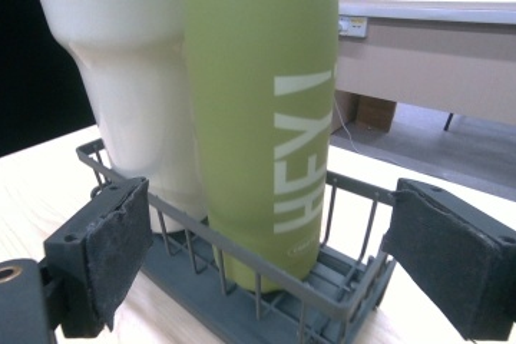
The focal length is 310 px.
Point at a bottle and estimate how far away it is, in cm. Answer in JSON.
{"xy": [260, 129], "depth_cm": 13.1}
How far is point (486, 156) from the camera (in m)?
1.689
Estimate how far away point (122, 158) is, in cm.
20.7
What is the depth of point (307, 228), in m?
0.166
